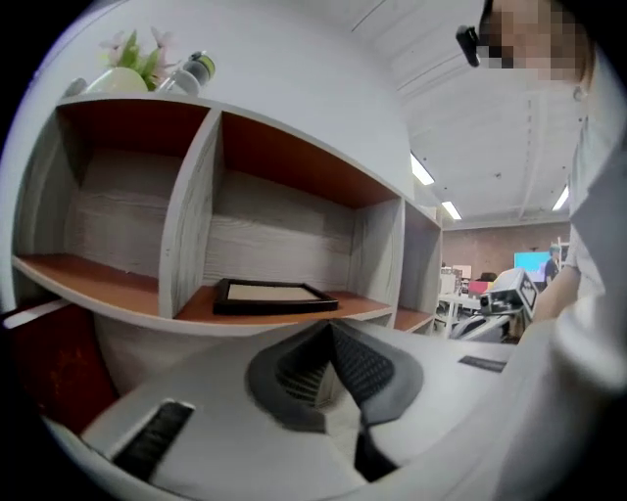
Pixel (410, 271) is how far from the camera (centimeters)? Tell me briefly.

Relative to the camera, pixel (410, 271) sits at a depth of 43 cm.

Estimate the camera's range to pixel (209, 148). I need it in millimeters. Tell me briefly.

Relative to the camera, pixel (209, 148) sits at a depth of 107 mm.

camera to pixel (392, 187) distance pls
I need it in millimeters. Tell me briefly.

From the lens, pixel (392, 187) is about 232 mm away.

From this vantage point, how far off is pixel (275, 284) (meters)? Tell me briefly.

From the lens, pixel (275, 284) is about 0.23 m away.

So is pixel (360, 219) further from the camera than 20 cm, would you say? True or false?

True

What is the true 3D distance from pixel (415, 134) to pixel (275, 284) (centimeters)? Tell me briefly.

The 3D distance between pixel (415, 134) and pixel (275, 284) comes to 250 cm.

